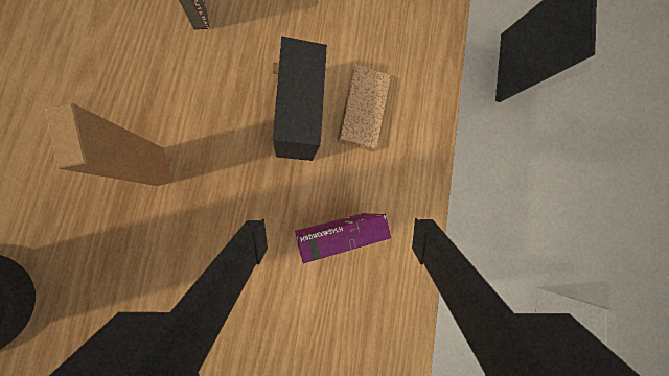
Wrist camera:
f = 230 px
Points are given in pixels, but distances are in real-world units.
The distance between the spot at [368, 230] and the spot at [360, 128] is 4.7 inches.
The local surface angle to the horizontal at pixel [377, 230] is 0°.
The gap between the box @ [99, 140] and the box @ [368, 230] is 5.3 inches.
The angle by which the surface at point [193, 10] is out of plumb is 0°.
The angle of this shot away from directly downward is 13°.
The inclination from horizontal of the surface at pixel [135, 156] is 90°.
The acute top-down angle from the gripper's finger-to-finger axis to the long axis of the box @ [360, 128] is 78°.
